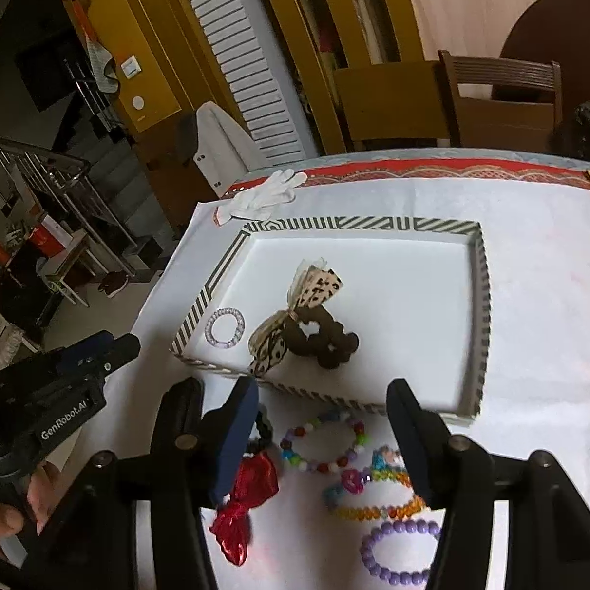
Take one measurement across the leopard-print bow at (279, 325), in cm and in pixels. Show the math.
Actual size ≈ 11.9 cm
Edge pixels: (254, 357), (325, 270)
Apparent size = √((325 − 254)² + (357 − 270)²) = 112 px
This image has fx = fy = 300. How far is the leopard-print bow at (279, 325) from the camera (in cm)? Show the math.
Distance = focal length × actual size ÷ apparent size = 300 × 11.9 ÷ 112 = 31.9 cm
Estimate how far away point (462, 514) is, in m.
0.05
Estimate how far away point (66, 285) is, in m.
1.87
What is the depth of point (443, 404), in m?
0.24
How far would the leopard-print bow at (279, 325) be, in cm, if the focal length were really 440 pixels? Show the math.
Distance = focal length × actual size ÷ apparent size = 440 × 11.9 ÷ 112 = 46.8 cm
